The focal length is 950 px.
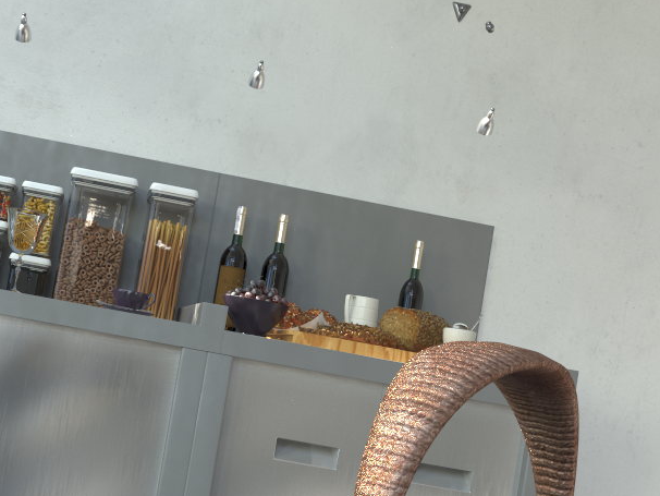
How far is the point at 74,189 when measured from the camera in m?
2.34

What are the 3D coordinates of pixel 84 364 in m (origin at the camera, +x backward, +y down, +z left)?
(-1.91, 0.24, 0.51)

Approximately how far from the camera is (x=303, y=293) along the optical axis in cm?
259

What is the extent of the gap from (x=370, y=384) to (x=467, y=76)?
1077 millimetres

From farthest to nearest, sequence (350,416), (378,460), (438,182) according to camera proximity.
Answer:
(438,182)
(350,416)
(378,460)

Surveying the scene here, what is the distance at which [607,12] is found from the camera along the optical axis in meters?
2.88

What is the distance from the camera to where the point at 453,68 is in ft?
9.05

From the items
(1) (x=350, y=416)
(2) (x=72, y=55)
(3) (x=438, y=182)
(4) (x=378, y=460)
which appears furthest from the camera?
(3) (x=438, y=182)

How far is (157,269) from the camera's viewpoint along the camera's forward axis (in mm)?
2374

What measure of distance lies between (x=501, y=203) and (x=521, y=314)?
31cm

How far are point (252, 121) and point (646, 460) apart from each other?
143cm

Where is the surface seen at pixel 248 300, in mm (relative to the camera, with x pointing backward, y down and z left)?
(-2019, 110, 172)

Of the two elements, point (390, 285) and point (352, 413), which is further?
point (390, 285)

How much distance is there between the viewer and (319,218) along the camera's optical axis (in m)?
2.62

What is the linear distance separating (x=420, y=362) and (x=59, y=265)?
2123 millimetres

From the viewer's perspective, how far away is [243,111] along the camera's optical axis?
2601 mm

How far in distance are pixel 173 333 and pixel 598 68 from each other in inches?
61.3

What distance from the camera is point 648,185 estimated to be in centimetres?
287

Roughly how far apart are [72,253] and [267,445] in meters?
0.72

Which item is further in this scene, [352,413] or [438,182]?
[438,182]

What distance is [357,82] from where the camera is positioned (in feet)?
8.81

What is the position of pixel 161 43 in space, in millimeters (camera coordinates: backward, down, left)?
(-2560, -551, 445)

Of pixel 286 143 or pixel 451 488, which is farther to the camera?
pixel 286 143
